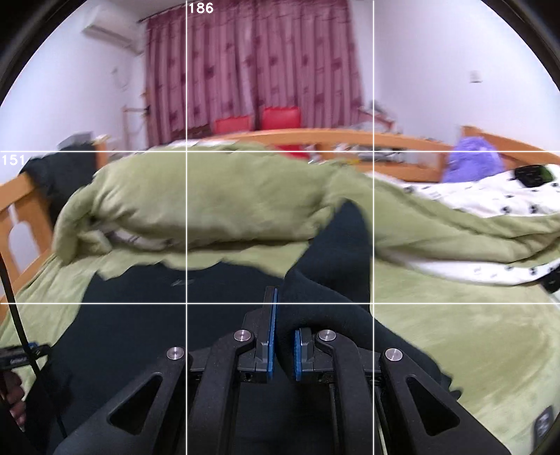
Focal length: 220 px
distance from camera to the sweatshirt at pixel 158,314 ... 32.0 centimeters
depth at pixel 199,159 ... 50.5 centimeters
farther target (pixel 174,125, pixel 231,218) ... pixel 174,125
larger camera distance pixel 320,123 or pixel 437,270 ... pixel 320,123
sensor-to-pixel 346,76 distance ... 171.9 centimeters
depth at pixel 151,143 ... 190.8 centimeters
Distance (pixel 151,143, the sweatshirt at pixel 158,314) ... 235.5 centimeters
